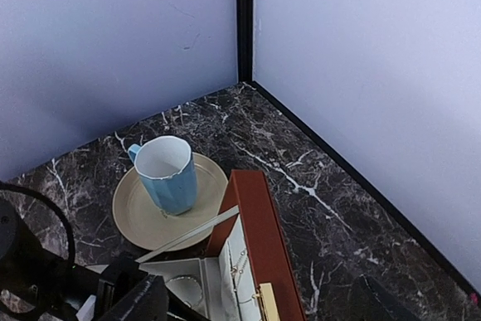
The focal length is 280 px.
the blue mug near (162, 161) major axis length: 12 cm
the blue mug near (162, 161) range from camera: 43 cm
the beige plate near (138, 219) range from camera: 43 cm
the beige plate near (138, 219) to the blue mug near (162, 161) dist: 11 cm
